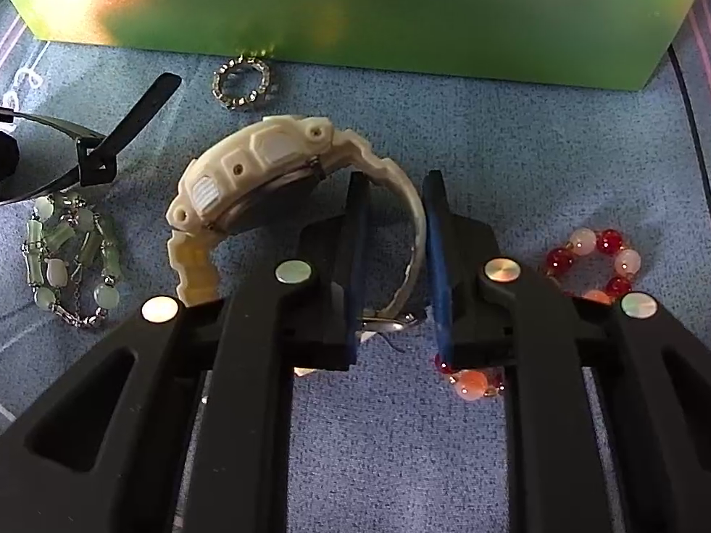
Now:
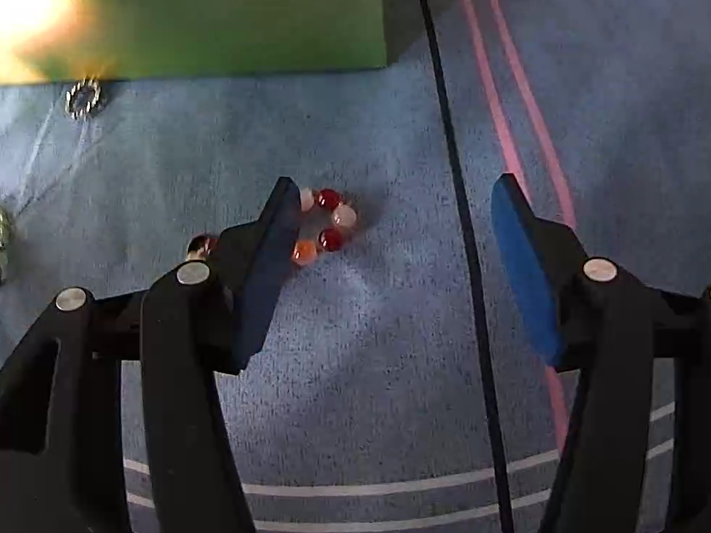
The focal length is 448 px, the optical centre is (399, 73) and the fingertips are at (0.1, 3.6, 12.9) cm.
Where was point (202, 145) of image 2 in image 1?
[439, 160]
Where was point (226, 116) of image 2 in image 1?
[466, 130]
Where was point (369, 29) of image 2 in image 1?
[647, 48]
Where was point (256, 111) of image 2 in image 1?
[504, 127]
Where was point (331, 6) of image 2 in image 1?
[615, 15]
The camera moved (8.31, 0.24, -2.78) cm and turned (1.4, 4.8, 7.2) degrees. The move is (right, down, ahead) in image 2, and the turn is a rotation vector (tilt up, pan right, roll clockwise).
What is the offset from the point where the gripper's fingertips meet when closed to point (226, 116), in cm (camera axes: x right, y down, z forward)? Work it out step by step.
Same point in image 1: (466, 130)
Lens distortion: small
Corrected for the turn = (466, 130) rotated by (-1.4, -4.8, -7.2) degrees = (435, 134)
Disparity in x = 435 − 226 = 209 px
Pixels from centre = 435 − 399 = 36 px
Depth = (focal length × move right − pixels from centre × move ahead) ÷ disparity = (448 × 8.31 − 36 × (-2.78)) ÷ 209 = (3722.88 − (-100.08)) ÷ 209 = 3822.96 ÷ 209 = 18.3 cm
Right of the camera ≈ -7.5 cm
Down from the camera ≈ 1.9 cm
Offset = (right, down, depth) − fingertips = (-7.5, 1.9, 18.3) − (0.1, 3.6, 12.9) = (-7.6, -1.7, 5.4) cm
Between the fingers? no
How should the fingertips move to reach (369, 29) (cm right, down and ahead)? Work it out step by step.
Same point in image 1: (647, 48)
Lens distortion: too large to triangulate
Depth ≈ 16.7 cm
Right of the camera = (x − centre x) × depth ÷ focal length = (369 − 399) × 16.7 ÷ 448 = -1.1 cm
Down from the camera = (y − centre y) × depth ÷ focal length = (29 − 73) × 16.7 ÷ 448 = -1.6 cm
Offset = (right, down, depth) − fingertips = (-1.1, -1.6, 16.7) − (0.1, 3.6, 12.9) = (-1.2, -5.2, 3.8) cm
Between the fingers? no
